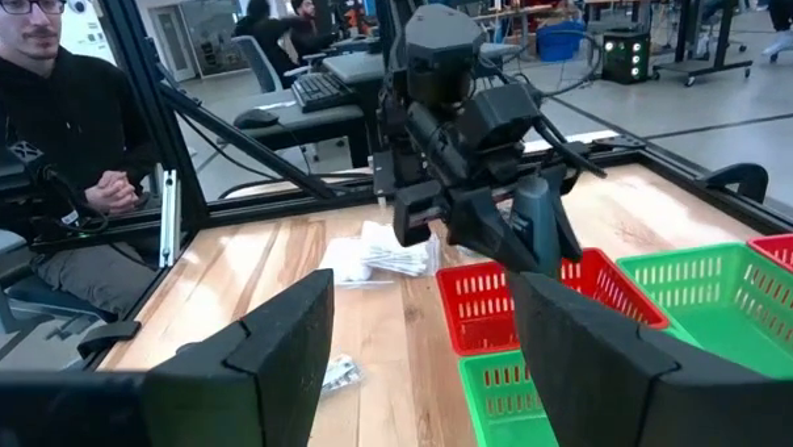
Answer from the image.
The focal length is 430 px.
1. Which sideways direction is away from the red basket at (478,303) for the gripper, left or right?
Left.
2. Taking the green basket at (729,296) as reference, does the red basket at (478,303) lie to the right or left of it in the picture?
Left.
